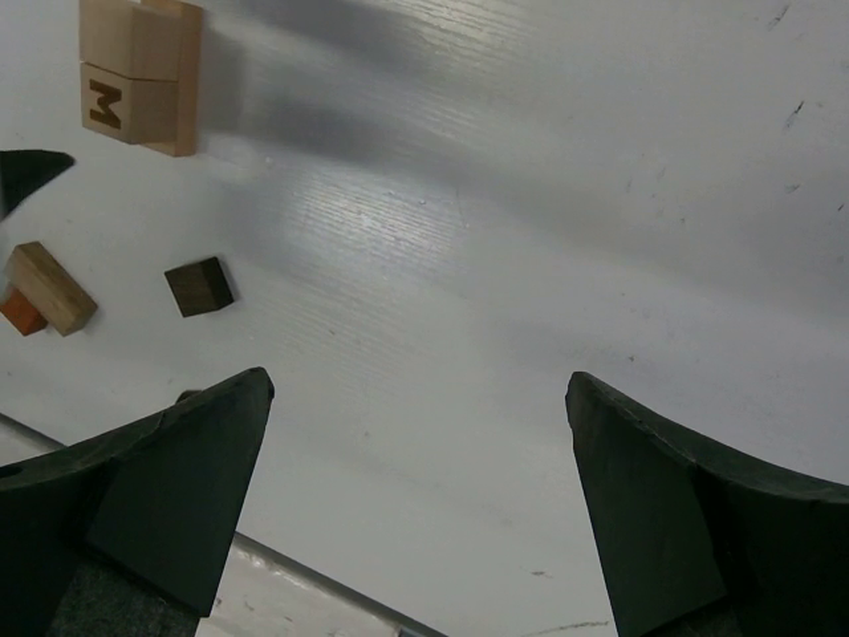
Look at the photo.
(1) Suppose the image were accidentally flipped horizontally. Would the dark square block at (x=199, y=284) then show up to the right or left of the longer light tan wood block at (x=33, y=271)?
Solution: left
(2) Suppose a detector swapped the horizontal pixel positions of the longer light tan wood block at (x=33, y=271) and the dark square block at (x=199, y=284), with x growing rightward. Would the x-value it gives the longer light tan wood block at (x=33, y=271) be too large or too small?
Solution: too large
